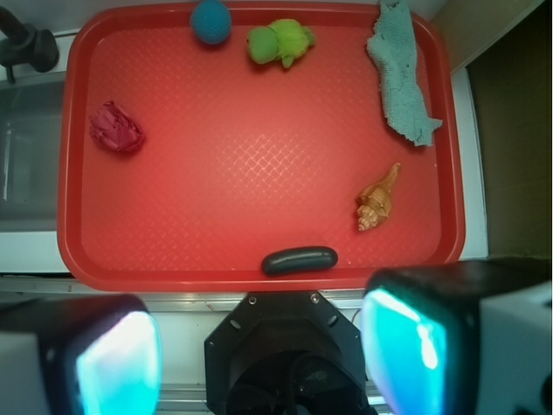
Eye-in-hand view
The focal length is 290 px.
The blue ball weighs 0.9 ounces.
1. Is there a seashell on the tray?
Yes, there is a seashell on the tray.
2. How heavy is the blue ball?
The blue ball weighs 0.9 ounces.
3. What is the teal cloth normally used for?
Wiping and cleaning
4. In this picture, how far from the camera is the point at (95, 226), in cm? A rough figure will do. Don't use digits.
twenty-eight centimetres
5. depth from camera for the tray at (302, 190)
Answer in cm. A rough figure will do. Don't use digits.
twenty-nine centimetres
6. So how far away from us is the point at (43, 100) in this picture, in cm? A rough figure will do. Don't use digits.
twenty-nine centimetres
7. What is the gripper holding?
Nothing
